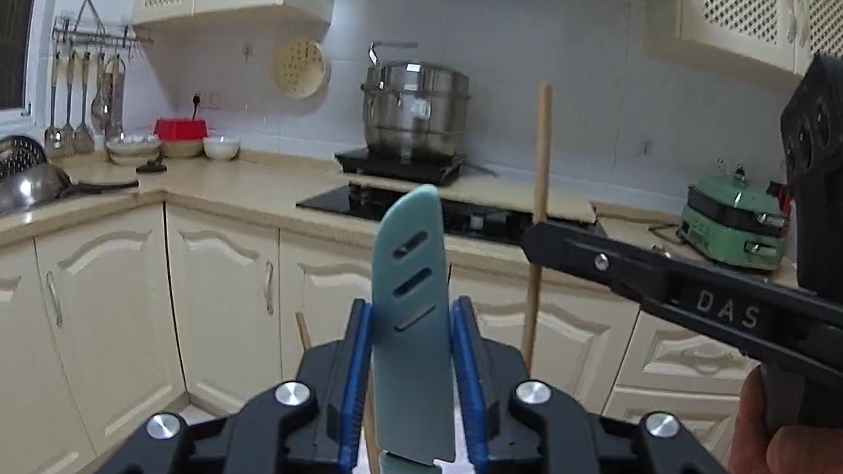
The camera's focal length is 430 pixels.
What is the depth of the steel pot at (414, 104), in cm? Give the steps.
Actual span: about 26.8 cm
Edge pixels: (363, 110), (466, 110)
Span in pixels = 466 - 363 = 103 px
Depth = focal length * actual span / span in pixels = 430 * 26.8 / 103 = 111.9 cm
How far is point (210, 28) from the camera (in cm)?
151.6
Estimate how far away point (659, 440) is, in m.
0.06
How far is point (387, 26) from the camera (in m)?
1.37
